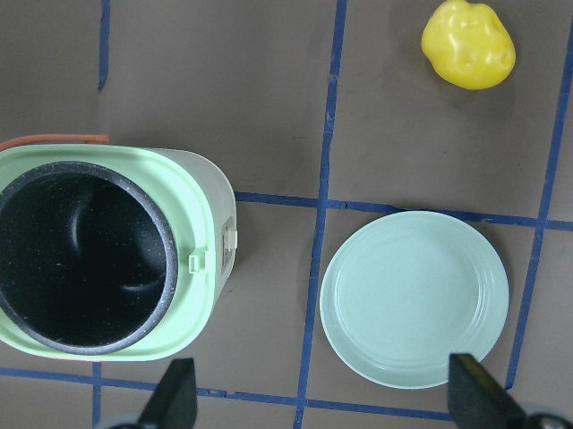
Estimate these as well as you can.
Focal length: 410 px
The camera is separated from the spot at pixel (479, 226) by 45 centimetres.
Measured from the camera, the spot at pixel (425, 240) is 45 centimetres away.
The spot at pixel (176, 130) appears at a camera distance of 45 centimetres.
The distance from the spot at pixel (425, 240) to the spot at pixel (533, 410) is 25 centimetres.
